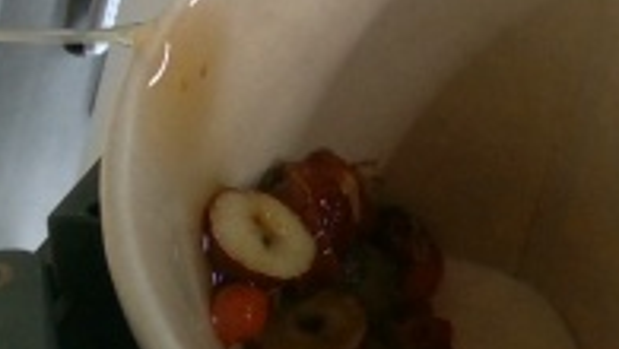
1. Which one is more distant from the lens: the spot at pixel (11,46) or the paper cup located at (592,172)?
The spot at pixel (11,46) sits farther back.
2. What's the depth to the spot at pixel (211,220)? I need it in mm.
The spot at pixel (211,220) sits about 95 millimetres away.
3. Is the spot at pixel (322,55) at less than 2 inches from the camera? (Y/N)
N.
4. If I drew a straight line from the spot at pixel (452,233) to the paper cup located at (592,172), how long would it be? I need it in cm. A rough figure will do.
I'd say 5 centimetres.
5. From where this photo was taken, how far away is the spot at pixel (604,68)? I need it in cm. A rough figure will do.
I'd estimate 10 centimetres.
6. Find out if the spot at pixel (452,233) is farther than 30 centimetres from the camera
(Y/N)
N.
